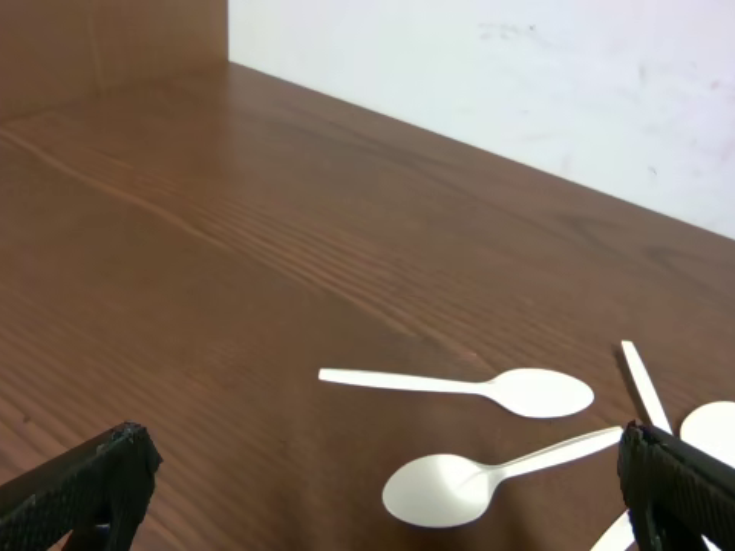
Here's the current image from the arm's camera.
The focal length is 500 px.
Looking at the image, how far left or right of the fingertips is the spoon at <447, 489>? Right 3.4 centimeters
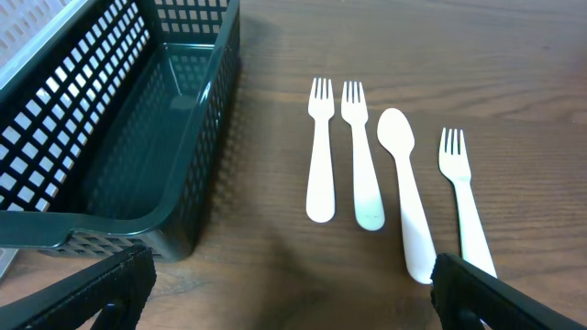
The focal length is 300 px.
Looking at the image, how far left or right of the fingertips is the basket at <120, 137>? Left 15.7 centimeters
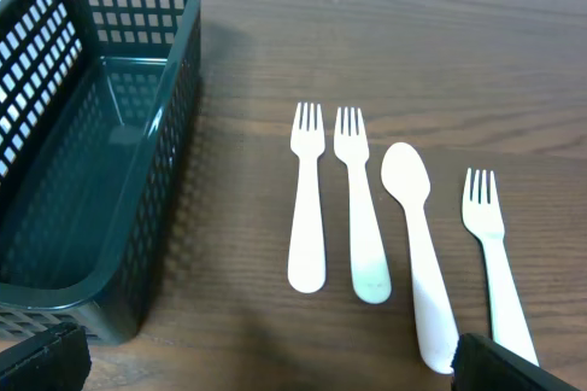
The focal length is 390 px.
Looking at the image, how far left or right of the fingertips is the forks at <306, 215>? Right 2.5 centimeters
